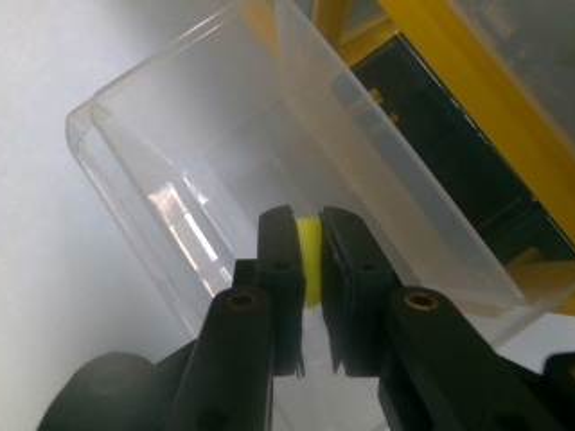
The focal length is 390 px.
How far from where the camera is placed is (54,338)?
0.197m

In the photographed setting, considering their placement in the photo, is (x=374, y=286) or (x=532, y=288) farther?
(x=532, y=288)

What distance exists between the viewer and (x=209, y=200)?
20.8 centimetres

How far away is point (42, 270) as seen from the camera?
202 mm

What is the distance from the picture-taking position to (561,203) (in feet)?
0.304

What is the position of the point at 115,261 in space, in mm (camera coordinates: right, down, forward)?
(-91, 24, 203)

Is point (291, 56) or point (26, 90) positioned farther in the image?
point (26, 90)

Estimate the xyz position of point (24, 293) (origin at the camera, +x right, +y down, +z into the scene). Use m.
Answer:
(-0.140, 0.041, 0.200)

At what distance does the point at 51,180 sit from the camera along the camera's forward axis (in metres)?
0.209

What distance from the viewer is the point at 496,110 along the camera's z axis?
0.310 feet

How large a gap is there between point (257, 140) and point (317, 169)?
3.6 cm

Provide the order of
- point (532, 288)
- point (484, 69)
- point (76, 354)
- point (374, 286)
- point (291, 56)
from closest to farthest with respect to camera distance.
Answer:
point (374, 286)
point (484, 69)
point (532, 288)
point (291, 56)
point (76, 354)

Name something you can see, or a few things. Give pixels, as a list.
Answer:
- open drawer [162,115]

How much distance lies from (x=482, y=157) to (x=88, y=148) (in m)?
0.180

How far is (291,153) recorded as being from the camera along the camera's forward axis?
21.1 centimetres

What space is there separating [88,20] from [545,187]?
0.804 feet

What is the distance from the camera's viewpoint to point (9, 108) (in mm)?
215

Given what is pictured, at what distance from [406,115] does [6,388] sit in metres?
0.250
